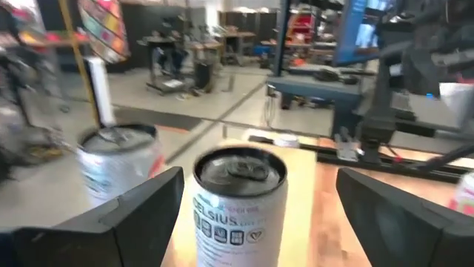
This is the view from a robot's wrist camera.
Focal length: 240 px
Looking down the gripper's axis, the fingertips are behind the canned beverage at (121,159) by 4 centimetres.
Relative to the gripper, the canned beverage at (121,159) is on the left.
